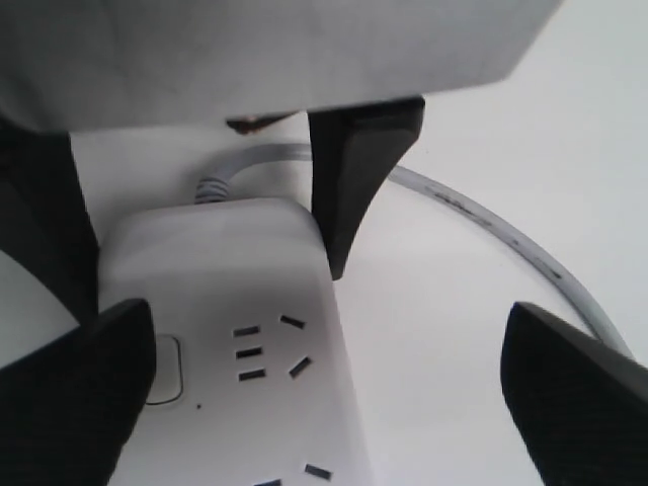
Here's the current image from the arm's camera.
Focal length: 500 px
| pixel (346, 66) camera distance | 2.4 inches |
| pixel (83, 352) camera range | 3.5 inches |
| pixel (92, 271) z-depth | 5.8 inches |
